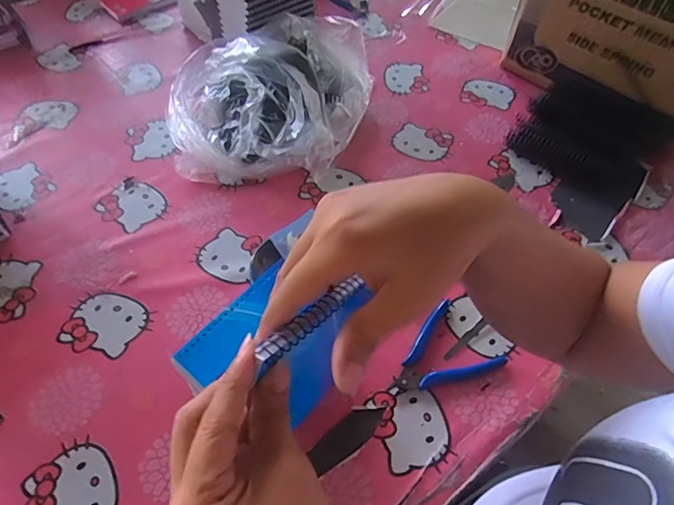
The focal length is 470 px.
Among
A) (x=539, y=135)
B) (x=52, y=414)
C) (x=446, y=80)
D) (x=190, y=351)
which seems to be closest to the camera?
(x=190, y=351)

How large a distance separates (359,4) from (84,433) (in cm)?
83.8

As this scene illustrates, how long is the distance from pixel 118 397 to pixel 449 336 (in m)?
0.34

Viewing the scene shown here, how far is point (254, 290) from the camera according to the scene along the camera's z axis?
422 millimetres

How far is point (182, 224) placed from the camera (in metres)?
0.58

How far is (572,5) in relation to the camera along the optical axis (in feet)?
2.12

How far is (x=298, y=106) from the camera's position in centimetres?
56.5

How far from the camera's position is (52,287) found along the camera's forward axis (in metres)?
0.52

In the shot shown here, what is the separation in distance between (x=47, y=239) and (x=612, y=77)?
2.564 ft

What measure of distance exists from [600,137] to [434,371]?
43.8cm

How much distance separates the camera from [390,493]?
0.41 m

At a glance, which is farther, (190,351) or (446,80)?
(446,80)

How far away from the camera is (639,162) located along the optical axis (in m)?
0.65

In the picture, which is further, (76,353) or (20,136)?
(20,136)

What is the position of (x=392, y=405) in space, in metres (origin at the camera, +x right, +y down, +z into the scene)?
(0.054, 0.150, 0.459)

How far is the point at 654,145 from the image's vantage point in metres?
0.66

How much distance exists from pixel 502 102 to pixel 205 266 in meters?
0.52

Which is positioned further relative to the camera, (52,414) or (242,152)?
(242,152)

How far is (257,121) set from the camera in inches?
22.55

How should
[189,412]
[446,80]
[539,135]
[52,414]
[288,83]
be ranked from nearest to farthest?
[189,412], [52,414], [288,83], [539,135], [446,80]

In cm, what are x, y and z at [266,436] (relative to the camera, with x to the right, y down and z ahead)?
(-3.4, 9.0, 22.8)

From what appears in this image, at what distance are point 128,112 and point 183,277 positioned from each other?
12.58 inches

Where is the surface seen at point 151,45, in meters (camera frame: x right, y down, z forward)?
(-0.325, -0.362, 0.815)
